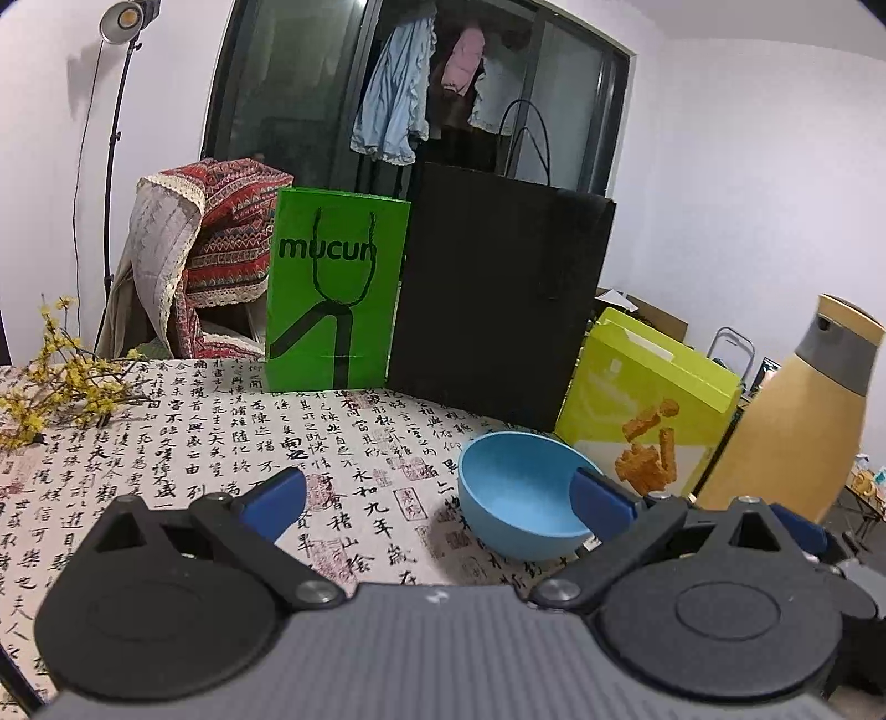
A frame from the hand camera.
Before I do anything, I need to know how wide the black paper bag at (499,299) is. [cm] 26.0 centimeters.
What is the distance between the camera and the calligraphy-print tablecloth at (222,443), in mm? 430 millimeters.
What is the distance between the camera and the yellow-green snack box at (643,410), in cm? 46.1 centimeters.
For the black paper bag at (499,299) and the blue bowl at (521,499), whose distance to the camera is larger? The black paper bag.
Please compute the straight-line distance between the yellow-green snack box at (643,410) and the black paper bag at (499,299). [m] 0.237 meters.
